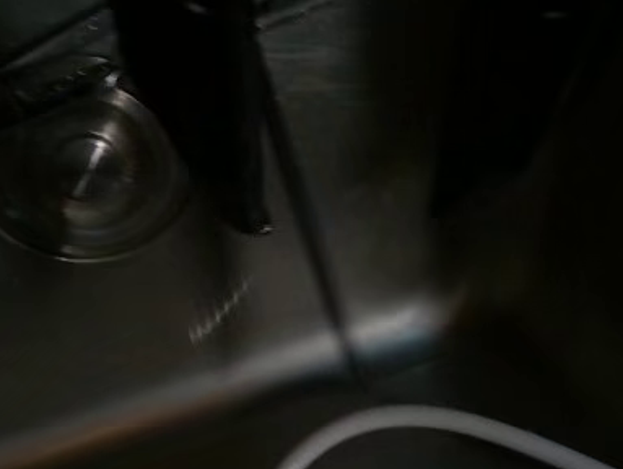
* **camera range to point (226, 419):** 36.9 centimeters
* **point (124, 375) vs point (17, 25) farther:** point (124, 375)
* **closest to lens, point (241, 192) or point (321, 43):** point (241, 192)
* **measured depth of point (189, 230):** 34.1 centimeters
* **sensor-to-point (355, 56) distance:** 32.2 centimeters
